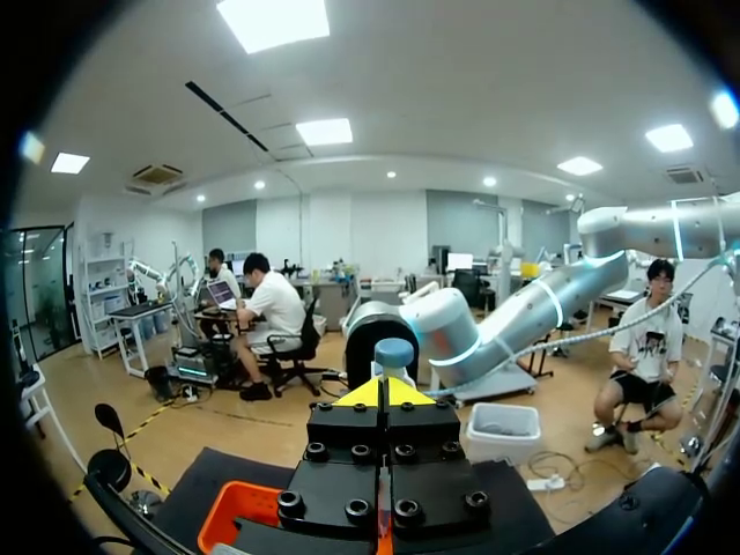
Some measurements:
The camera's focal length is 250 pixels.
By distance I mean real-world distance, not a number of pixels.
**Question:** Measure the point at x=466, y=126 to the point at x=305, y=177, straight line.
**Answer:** 2.69 m

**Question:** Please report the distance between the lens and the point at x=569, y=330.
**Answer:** 2.43 m

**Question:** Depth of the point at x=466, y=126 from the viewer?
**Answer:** 2.26 m

